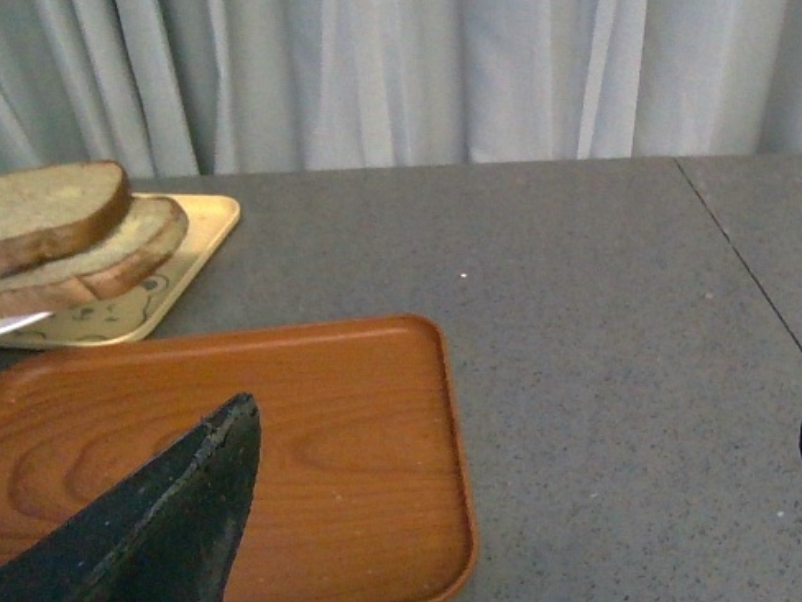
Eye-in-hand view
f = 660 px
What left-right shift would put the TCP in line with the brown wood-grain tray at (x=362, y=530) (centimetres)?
left: 6.9
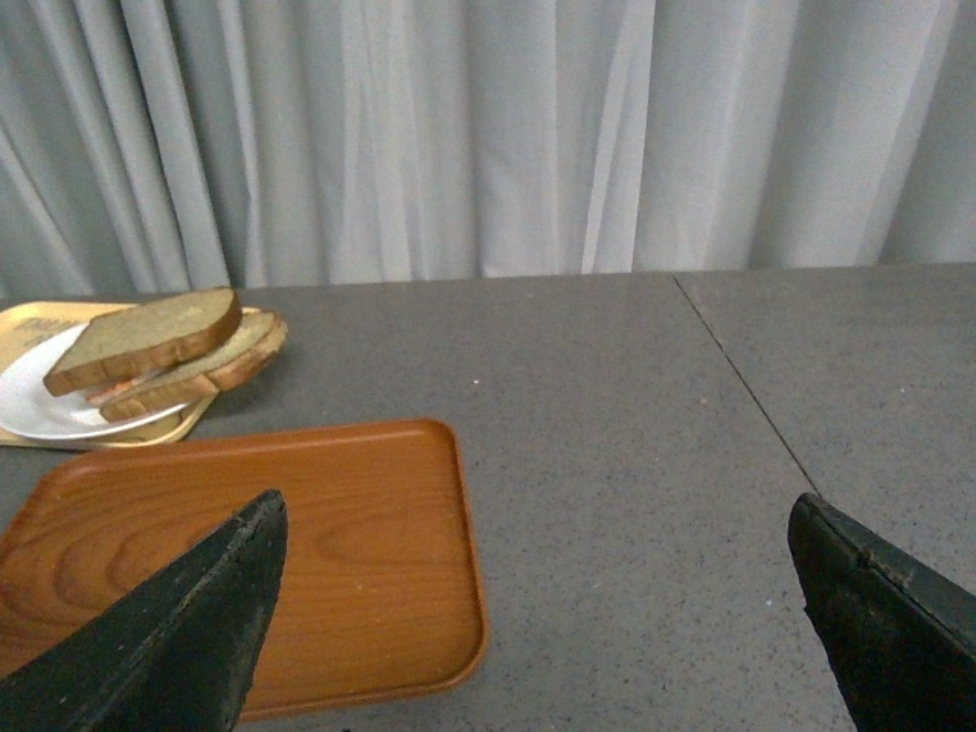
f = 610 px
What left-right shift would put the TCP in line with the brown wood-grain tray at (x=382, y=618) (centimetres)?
left: 6.9
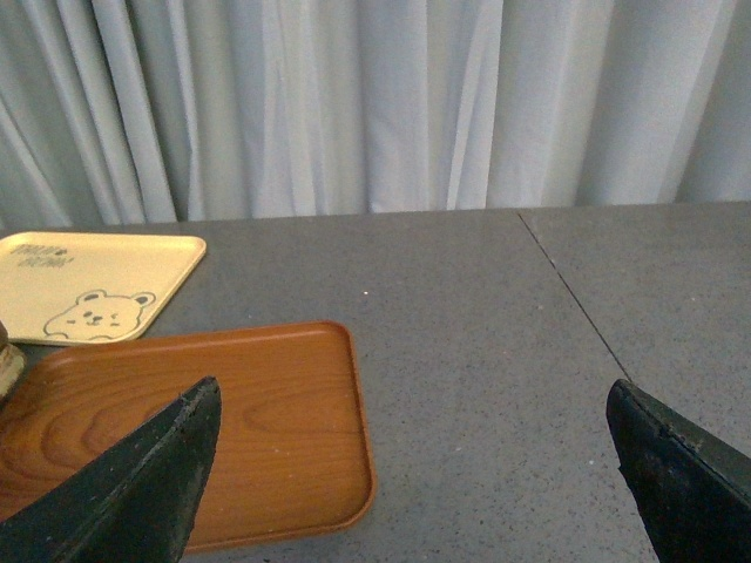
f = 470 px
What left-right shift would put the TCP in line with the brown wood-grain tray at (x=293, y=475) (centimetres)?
left: 7.0
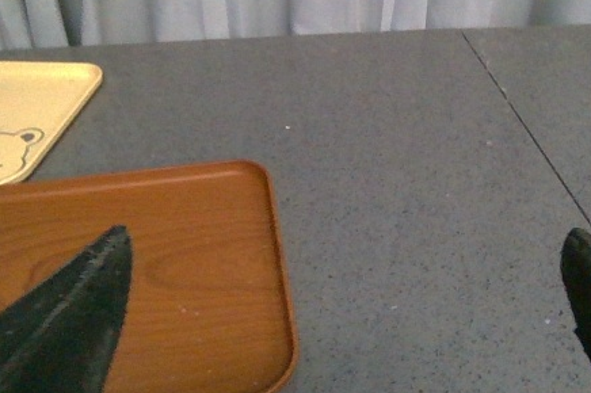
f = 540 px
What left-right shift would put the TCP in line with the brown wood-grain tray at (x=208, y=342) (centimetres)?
left: 6.9
